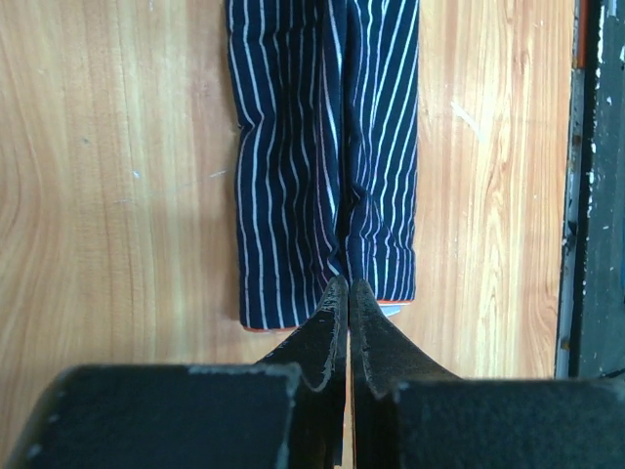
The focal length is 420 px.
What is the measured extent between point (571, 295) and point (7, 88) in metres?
0.380

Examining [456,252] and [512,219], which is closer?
[456,252]

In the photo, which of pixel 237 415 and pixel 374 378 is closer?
pixel 237 415

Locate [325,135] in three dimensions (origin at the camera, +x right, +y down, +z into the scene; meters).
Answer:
(0.006, -0.040, 0.173)

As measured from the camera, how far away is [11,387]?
0.522ft

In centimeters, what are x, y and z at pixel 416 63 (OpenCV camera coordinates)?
(5.4, -8.9, 21.6)

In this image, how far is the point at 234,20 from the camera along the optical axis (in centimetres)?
18.0

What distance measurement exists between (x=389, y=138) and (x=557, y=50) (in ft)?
0.574

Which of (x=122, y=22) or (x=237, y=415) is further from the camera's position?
(x=122, y=22)

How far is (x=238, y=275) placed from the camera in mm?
194

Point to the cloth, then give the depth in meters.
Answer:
(283,176), 0.191 meters

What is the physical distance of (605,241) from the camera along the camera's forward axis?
342 millimetres

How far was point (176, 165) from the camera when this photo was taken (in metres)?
0.177

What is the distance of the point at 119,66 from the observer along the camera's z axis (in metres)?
0.165

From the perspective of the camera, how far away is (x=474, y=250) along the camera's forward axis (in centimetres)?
26.6

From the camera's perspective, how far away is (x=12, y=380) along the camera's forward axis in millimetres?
159

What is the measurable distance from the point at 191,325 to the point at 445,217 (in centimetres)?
15.5

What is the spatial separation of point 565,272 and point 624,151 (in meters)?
0.124
